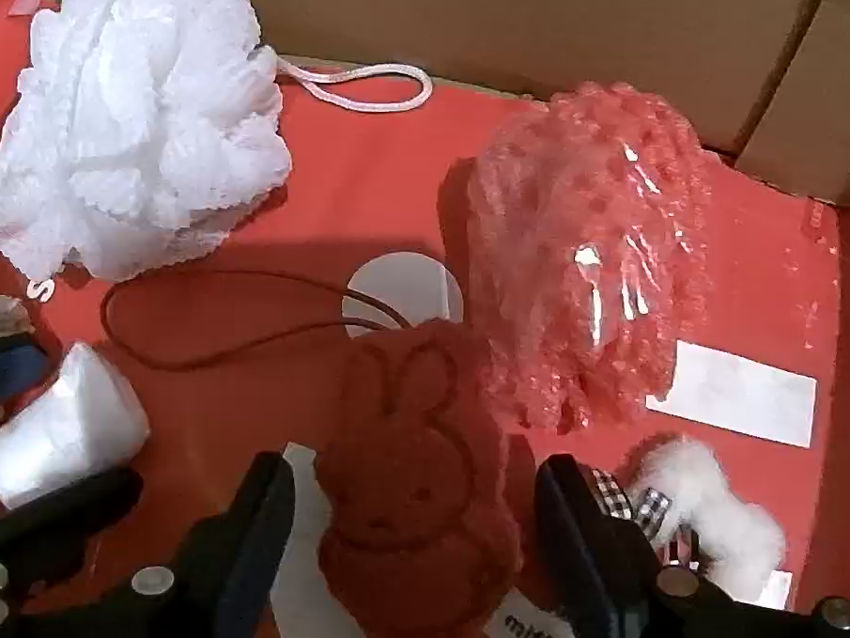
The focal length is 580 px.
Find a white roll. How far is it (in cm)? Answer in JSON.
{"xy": [59, 427], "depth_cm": 12.5}
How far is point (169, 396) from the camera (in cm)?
14.7
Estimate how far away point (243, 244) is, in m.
0.161
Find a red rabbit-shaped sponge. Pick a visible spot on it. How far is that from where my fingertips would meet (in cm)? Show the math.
Where the fingertips would meet: at (415, 480), depth ≈ 12.9 cm
Red rabbit-shaped sponge: at (416, 502), depth ≈ 10.5 cm
Forward = object depth − fingertip depth = 10.5 − 12.9 = -2.4 cm
Right of the fingertips ≈ 0.0 cm
Down from the fingertips ≈ -0.3 cm
Distance = √(forward² + right² + down²) = √((-2.4)² + 0.0² + (-0.3)²) = 2.4 cm
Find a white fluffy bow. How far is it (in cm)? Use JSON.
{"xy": [707, 511], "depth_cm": 11.7}
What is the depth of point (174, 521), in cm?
13.5
